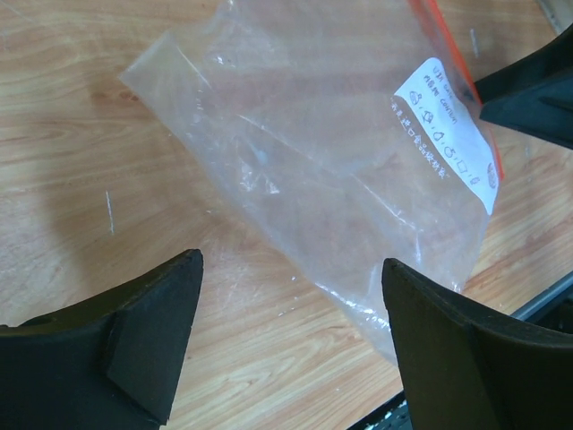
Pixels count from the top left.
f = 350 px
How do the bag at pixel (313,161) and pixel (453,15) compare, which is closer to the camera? the bag at pixel (313,161)
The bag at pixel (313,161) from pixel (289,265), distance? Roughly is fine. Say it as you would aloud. seven centimetres
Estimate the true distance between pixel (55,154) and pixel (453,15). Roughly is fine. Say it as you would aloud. thirty-three centimetres
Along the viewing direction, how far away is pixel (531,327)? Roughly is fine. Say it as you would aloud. eight centimetres
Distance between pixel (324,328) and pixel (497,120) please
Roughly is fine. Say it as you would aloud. twenty centimetres
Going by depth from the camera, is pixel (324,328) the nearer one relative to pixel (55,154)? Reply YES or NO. NO
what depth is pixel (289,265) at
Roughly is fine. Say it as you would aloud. twenty-four centimetres
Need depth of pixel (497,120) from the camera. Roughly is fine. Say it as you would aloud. twenty-five centimetres
